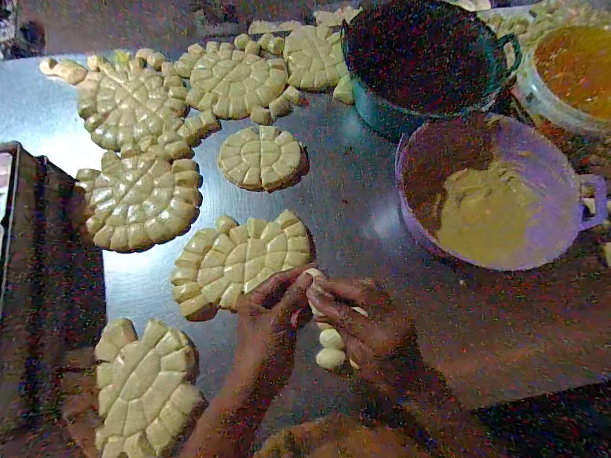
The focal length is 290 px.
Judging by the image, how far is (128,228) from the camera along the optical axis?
537 millimetres

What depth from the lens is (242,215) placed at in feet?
1.901

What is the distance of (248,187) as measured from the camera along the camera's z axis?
22.83 inches

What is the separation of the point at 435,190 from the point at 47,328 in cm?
70.9

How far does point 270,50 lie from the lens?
27.46 inches

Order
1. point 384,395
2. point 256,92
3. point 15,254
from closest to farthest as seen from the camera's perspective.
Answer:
1. point 384,395
2. point 15,254
3. point 256,92

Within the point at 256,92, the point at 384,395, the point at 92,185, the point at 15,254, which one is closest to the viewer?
the point at 384,395

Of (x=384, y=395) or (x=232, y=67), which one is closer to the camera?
(x=384, y=395)

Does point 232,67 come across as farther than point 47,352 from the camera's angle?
Yes

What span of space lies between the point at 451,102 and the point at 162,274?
0.635m

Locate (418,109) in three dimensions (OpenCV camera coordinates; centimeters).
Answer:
(23.2, -24.8, 60.4)

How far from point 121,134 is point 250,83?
0.953 ft

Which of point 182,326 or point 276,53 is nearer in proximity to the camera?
point 182,326

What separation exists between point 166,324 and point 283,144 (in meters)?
0.401

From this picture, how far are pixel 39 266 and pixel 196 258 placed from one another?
0.239 m

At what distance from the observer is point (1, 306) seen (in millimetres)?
407

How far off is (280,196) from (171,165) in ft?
0.742

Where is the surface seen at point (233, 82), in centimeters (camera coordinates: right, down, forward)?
(-16.1, -32.9, 65.3)

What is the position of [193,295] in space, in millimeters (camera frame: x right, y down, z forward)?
(-192, 114, 502)

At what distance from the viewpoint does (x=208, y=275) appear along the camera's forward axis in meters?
0.510

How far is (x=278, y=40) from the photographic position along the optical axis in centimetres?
70.7

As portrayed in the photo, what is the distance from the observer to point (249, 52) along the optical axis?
0.695m

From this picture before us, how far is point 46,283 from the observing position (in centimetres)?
47.1
